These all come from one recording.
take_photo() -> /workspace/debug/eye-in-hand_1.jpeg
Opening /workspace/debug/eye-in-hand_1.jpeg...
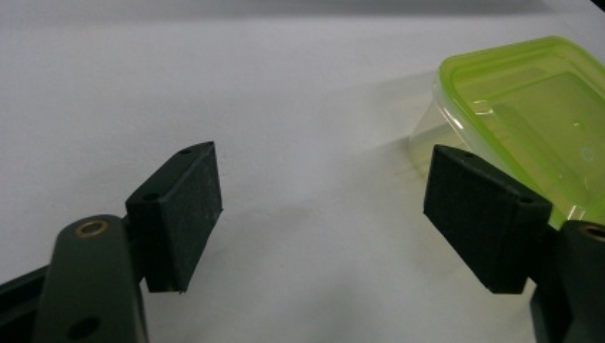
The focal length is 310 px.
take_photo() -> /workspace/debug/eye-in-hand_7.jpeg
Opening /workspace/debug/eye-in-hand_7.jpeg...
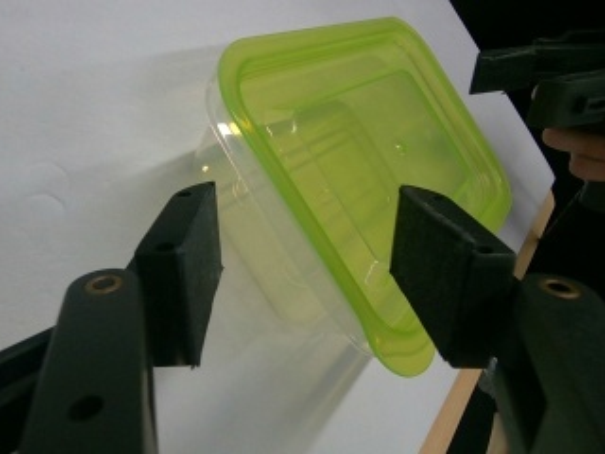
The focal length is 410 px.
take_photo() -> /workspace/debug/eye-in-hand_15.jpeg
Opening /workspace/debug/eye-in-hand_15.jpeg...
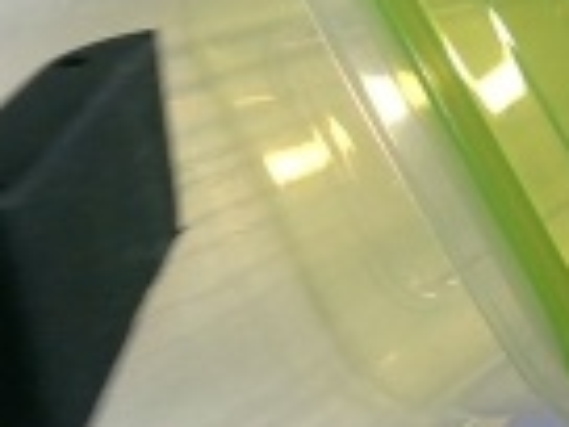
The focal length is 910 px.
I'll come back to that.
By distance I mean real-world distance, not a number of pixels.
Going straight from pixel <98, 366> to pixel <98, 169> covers 1.9 cm.
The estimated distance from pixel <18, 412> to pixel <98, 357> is 1.1 cm.
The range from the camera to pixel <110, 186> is 9.4 cm.
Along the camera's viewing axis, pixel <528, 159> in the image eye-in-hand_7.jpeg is 42.8 cm out.
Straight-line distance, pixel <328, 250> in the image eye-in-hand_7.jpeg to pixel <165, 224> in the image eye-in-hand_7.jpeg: 4.1 cm.
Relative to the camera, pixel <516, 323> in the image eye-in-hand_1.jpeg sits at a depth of 14.1 cm.
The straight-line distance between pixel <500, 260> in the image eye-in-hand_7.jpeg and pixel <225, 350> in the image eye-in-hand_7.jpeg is 9.4 cm.
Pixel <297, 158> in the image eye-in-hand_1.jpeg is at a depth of 15.1 cm.
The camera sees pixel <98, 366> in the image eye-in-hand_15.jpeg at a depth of 9.3 cm.
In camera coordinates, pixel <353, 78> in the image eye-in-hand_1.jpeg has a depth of 19.6 cm.
